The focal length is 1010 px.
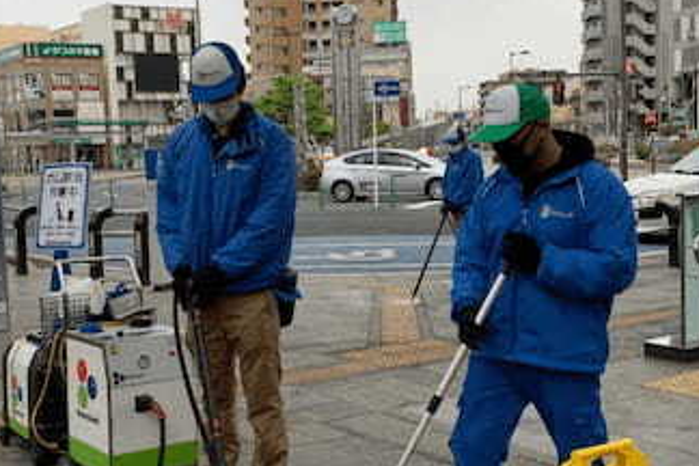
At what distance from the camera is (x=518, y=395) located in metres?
3.60

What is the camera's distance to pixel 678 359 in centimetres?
769

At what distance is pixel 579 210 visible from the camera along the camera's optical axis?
3411 millimetres

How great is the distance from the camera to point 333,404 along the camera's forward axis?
663 cm

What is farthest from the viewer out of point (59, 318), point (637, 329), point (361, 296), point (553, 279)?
point (361, 296)

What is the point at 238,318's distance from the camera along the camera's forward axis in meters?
4.11

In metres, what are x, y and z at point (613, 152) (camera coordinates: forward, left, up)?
(61.33, -15.73, 4.83)

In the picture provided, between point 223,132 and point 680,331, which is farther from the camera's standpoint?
point 680,331

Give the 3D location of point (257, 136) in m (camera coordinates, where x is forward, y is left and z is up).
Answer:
(4.10, 0.37, 0.39)

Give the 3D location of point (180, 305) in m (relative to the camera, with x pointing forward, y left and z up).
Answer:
(3.98, 0.67, -0.29)

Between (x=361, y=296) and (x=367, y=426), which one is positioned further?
(x=361, y=296)

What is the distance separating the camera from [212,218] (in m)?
4.08

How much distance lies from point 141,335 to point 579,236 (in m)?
2.12

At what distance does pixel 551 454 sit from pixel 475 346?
7.31 ft

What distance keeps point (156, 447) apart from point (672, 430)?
3054mm

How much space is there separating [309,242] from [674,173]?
6.68m

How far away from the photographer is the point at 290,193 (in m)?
4.14

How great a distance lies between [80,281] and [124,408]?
4.40 ft

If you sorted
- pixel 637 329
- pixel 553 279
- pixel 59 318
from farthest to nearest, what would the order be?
pixel 637 329, pixel 59 318, pixel 553 279

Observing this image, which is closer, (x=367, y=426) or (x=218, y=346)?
(x=218, y=346)

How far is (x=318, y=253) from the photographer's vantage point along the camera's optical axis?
53.5 feet

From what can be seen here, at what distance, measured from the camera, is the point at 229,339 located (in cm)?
419

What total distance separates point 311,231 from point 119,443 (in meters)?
15.4
